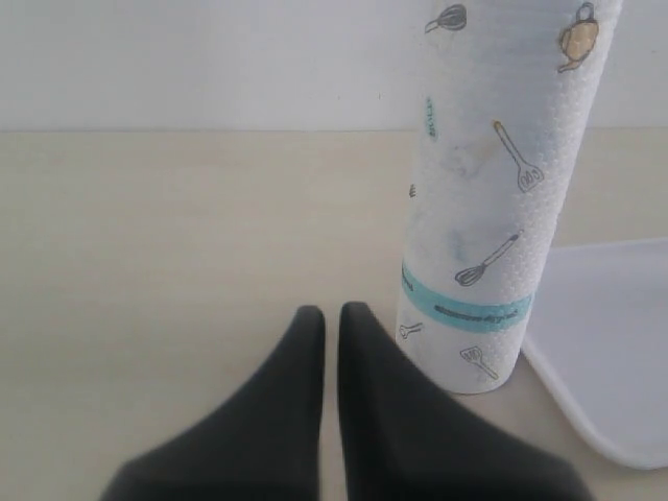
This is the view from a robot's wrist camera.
From the camera, how far is the roll at column 501, row 198, in centimetres?
=> 24.7 cm.
Range to the spot at column 442, row 290, in centimetres?
=> 28.9 cm.
How far is the tray at column 616, row 344 located from the spot at column 591, row 194, in centimetres?
=> 23.5 cm.
